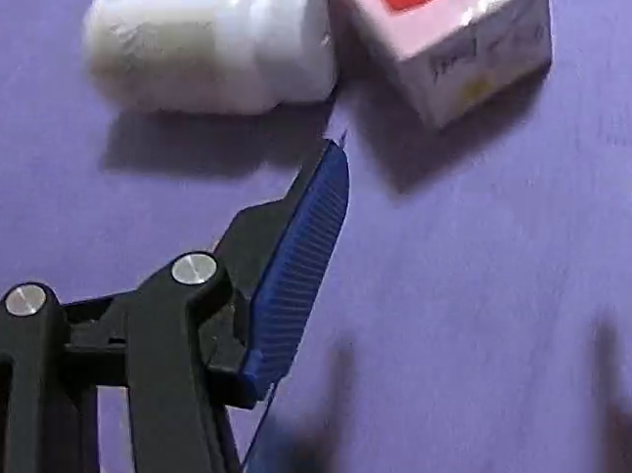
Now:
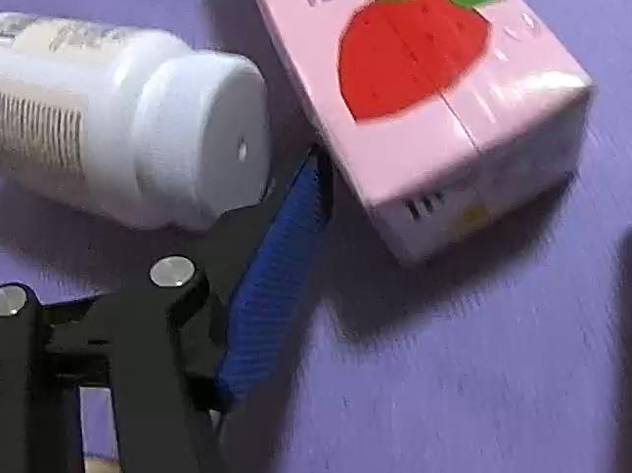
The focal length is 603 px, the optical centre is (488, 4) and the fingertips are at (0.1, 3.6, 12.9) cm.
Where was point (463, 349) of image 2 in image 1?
[474, 197]
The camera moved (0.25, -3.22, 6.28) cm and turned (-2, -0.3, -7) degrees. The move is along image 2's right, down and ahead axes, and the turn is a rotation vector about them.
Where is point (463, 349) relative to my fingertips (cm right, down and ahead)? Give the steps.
Match in image 1: (474, 197)
Lens distortion: too large to triangulate
Estimated depth ≈ 11.2 cm
Right of the camera ≈ -0.5 cm
Down from the camera ≈ 7.3 cm
Offset = (right, down, depth) − fingertips = (-0.5, 7.3, 11.2) − (0.1, 3.6, 12.9) = (-0.6, 3.7, -1.7) cm
Between the fingers? no
